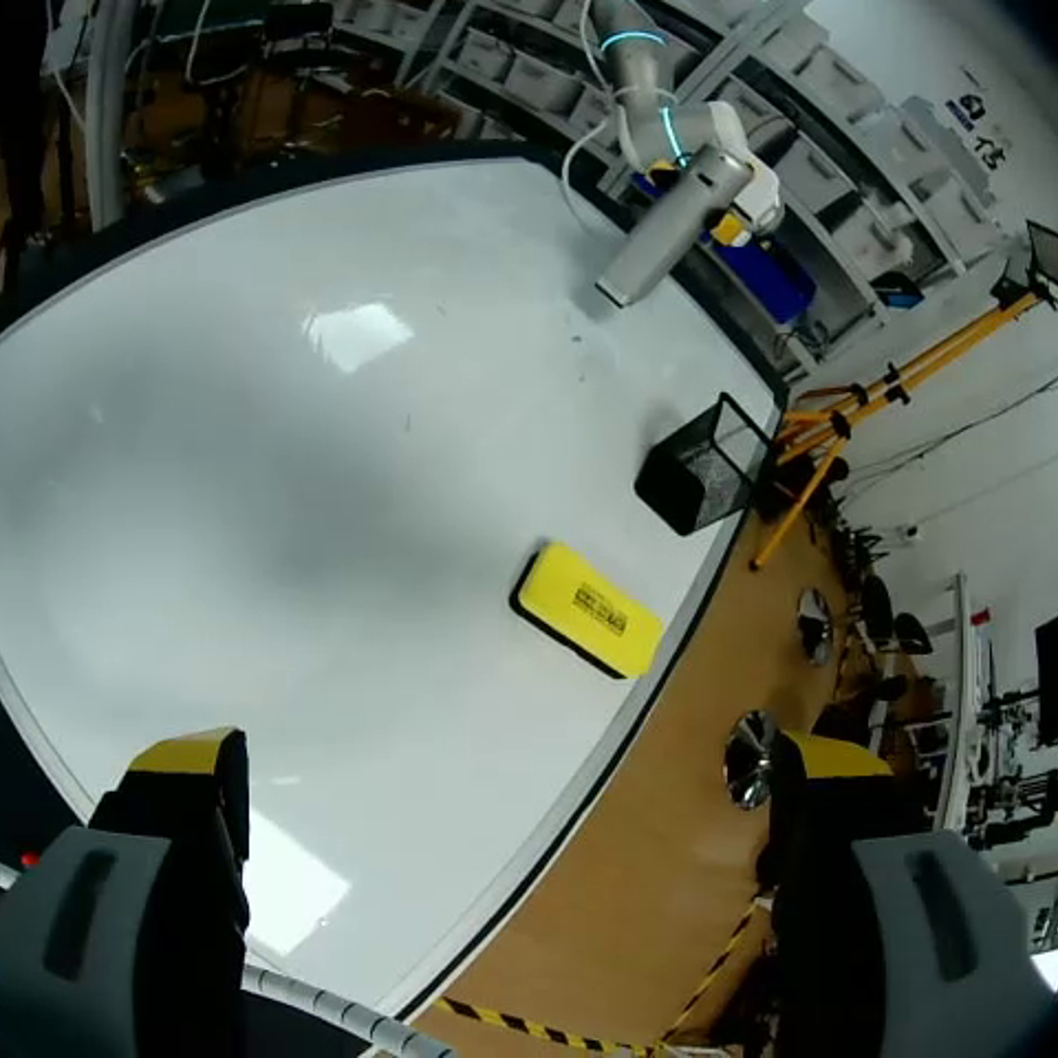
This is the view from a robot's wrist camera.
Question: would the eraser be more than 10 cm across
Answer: no

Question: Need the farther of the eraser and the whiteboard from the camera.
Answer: That would be the eraser.

